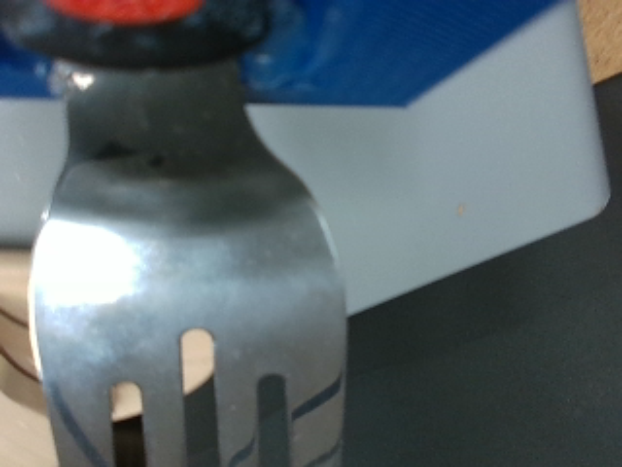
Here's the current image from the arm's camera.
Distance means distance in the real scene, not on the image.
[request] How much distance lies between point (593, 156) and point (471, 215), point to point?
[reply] ~5.4 centimeters.
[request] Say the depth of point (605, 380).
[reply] ~38.7 centimeters.
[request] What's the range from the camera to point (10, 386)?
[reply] ~21.9 centimeters.
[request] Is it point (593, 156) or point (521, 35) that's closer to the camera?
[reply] Point (521, 35).
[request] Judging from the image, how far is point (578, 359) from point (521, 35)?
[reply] ~27.2 centimeters.
